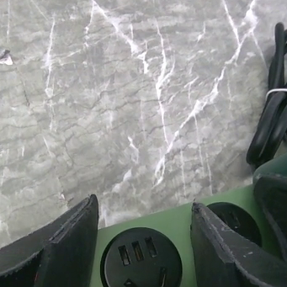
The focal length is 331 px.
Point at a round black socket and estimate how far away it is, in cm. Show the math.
Location: (141, 269)
Endpoints: (101, 270), (181, 270)
Span in the image = 181 − 101 = 80 px
Actual span ≈ 3.5 cm
Distance from the camera = focal length × actual span ÷ span in the image = 331 × 3.5 ÷ 80 = 14.5 cm
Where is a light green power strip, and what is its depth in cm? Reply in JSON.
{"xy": [179, 234], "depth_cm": 15.8}
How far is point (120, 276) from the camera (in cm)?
13.7
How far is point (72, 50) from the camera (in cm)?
23.4
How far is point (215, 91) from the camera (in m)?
0.26
